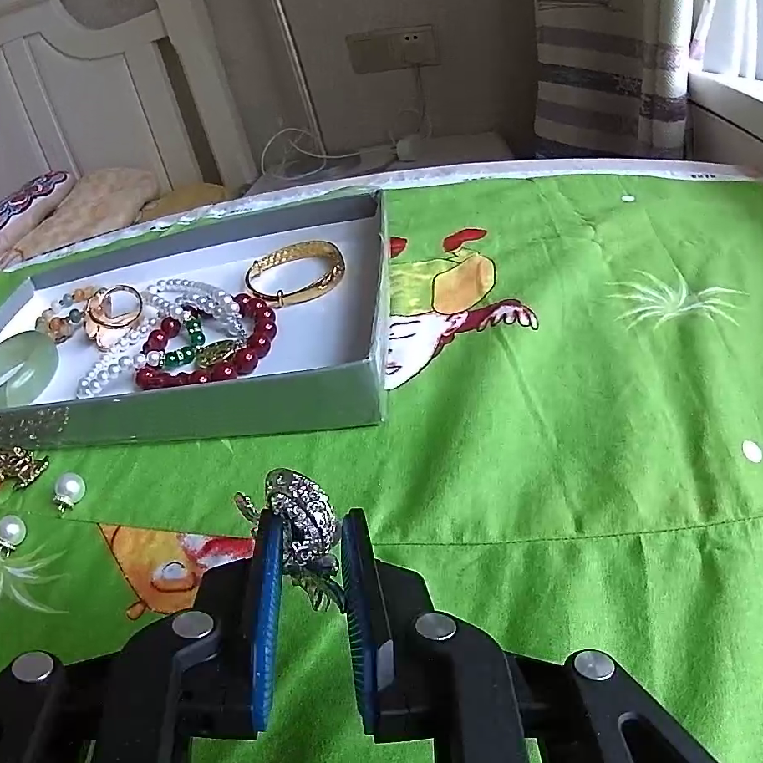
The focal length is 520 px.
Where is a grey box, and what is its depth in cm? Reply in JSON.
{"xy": [333, 397], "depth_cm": 18.9}
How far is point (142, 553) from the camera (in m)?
0.18
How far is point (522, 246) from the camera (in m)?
0.27
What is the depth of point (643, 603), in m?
0.12
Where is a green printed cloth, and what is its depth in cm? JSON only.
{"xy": [672, 434], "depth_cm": 15.2}
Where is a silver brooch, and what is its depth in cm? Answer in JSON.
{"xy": [296, 499], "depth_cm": 12.0}
